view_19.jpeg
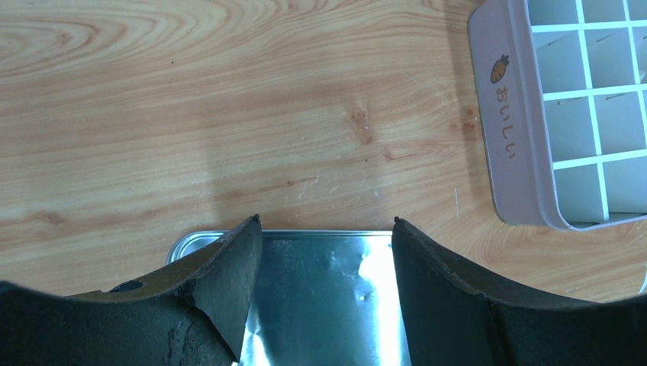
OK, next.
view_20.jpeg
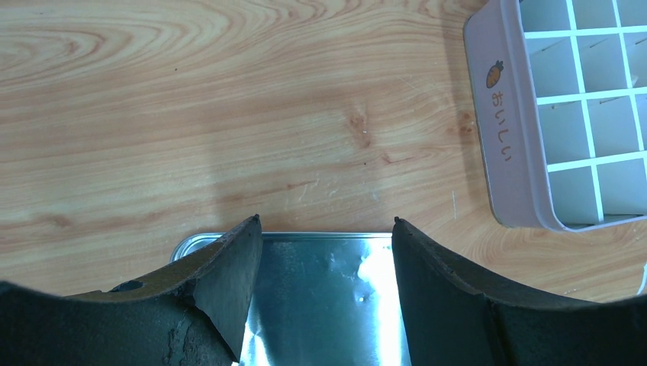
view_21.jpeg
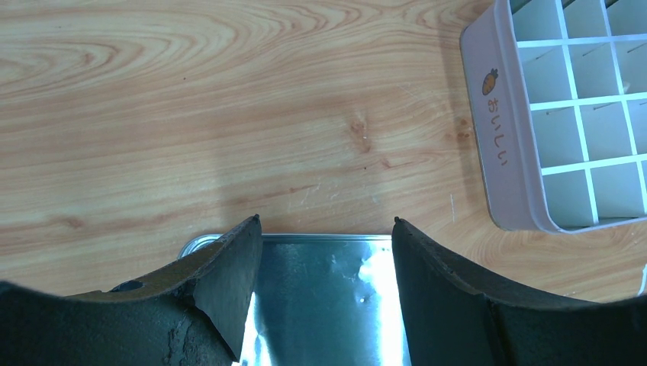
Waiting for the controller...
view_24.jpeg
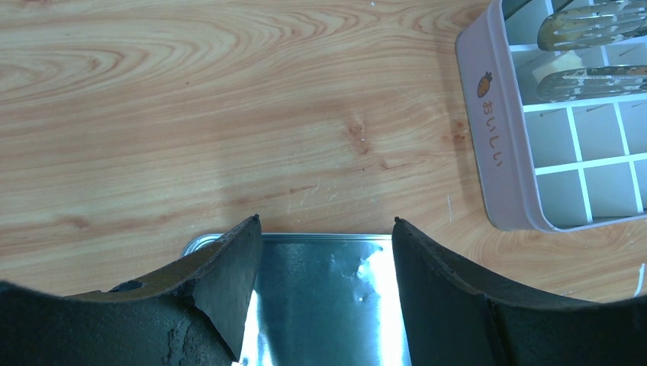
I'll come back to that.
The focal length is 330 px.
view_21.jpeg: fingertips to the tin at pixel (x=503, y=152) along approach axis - 9 cm
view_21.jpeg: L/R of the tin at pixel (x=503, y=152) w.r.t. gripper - Right
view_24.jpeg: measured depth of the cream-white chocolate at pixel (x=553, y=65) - 25 cm
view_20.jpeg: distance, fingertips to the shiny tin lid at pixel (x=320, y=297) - 10 cm
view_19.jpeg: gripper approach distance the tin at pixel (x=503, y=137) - 10 cm
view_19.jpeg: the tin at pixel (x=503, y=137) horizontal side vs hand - Right
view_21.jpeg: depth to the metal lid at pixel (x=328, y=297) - 24 cm
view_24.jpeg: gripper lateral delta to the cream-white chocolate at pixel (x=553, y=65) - Right 17 cm
